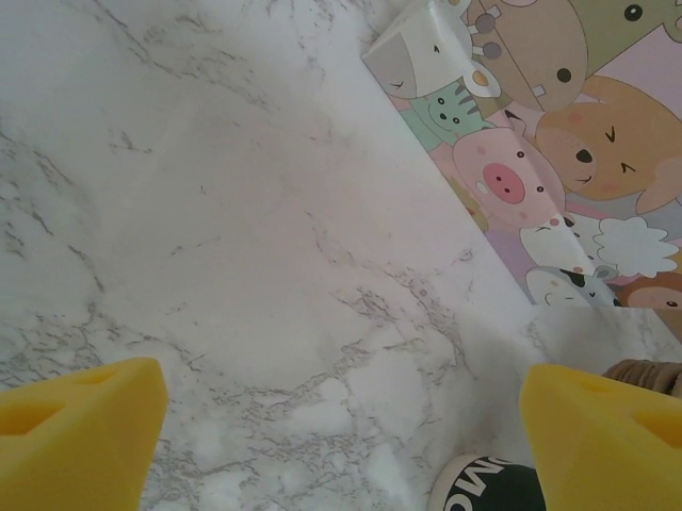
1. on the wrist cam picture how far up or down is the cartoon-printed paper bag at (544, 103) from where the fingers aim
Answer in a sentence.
Go 42 mm up.
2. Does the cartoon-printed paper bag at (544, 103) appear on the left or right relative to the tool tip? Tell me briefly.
right
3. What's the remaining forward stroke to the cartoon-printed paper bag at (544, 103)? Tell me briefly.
Around 125 mm to go.
